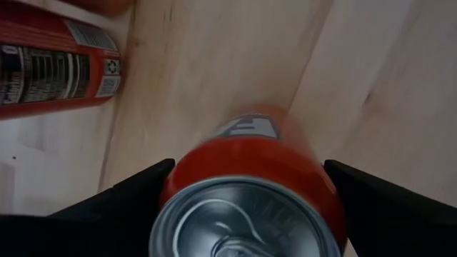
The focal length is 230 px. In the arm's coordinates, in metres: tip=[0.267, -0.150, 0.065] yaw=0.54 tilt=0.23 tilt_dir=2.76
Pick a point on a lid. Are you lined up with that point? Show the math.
Lid: pixel (235, 216)
Where the gripper would land: (251, 170)
Error right in the image ≈ -0.003 m
Error up in the image ≈ -0.001 m
Image right, in the arm's axes = (cos(yaw), sin(yaw)) = (cos(0.54), sin(0.54)) = (0.858, 0.514)
Image up, in the arm's axes = (-sin(yaw), cos(yaw)) = (-0.514, 0.858)
Move = error right * image right + error up * image up = -0.003 * (0.858, 0.514) + (-0.001) * (-0.514, 0.858) = (-0.002, -0.002) m
Goal = tip + move = (0.267, -0.150) + (-0.002, -0.002) = (0.265, -0.152) m
Distance to move = sqrt((-0.002)^2 + (-0.002)^2) = 0.003 m
Lined up (within 0.02 m)? 0.003 < 0.02, so yes
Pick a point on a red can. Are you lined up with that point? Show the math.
Red can: pixel (61, 58)
Where the gripper would land: (251, 170)
Error right in the image ≈ -0.109 m
Error up in the image ≈ 0.056 m
Image right, in the arm's axes = (cos(yaw), sin(yaw)) = (cos(0.54), sin(0.54)) = (0.858, 0.514)
Image up, in the arm's axes = (-sin(yaw), cos(yaw)) = (-0.514, 0.858)
Move = error right * image right + error up * image up = -0.109 * (0.858, 0.514) + 0.056 * (-0.514, 0.858) = (-0.122, -0.008) m
Goal = tip + move = (0.267, -0.150) + (-0.122, -0.008) = (0.145, -0.158) m
Distance to move = sqrt((-0.122)^2 + (-0.008)^2) = 0.122 m
Lined up (within 0.02 m)? 0.122 >= 0.02, so no
